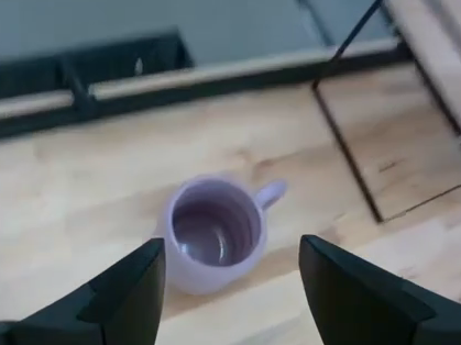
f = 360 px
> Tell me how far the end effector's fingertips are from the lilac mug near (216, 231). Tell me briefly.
25.8 centimetres away.
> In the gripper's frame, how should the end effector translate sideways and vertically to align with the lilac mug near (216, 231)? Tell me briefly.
Move 0.7 centimetres right and 10.9 centimetres down.
